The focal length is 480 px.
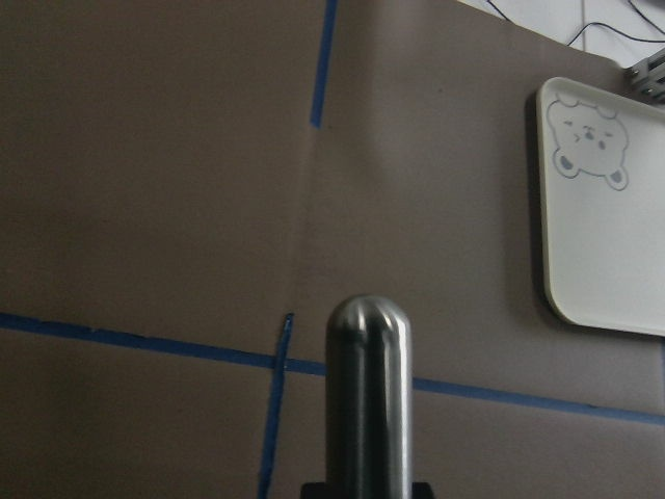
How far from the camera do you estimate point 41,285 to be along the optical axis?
12.86 inches

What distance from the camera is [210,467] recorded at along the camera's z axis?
1.106 ft

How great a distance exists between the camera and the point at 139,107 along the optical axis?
0.37 meters

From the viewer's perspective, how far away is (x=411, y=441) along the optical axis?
0.38 metres

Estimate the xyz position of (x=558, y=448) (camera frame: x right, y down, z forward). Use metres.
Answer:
(0.201, 0.175, 0.430)

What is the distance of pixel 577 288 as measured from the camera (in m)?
0.47

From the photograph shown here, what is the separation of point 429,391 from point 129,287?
25.0 cm

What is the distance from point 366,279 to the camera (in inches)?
15.90

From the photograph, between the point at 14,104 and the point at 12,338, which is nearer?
the point at 12,338

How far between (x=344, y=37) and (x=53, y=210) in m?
0.29

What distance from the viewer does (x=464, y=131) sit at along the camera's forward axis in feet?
1.54

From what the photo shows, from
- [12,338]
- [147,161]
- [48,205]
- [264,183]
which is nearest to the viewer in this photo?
[12,338]

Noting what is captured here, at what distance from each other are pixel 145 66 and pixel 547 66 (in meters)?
0.41

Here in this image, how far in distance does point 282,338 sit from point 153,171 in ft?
0.53

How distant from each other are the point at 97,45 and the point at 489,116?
35.8 cm

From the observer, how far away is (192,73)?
1.286 feet

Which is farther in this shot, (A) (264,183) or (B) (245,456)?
(A) (264,183)

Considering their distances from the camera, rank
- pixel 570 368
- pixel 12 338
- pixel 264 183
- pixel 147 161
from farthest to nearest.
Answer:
pixel 570 368, pixel 264 183, pixel 147 161, pixel 12 338

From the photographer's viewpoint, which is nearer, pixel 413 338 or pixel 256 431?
pixel 256 431

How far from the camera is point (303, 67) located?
427 mm

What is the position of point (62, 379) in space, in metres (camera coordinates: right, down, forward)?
(-0.179, 0.085, 0.319)

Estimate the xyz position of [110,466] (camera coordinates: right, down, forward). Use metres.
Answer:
(-0.147, 0.141, 0.318)

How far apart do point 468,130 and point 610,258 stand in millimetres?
200
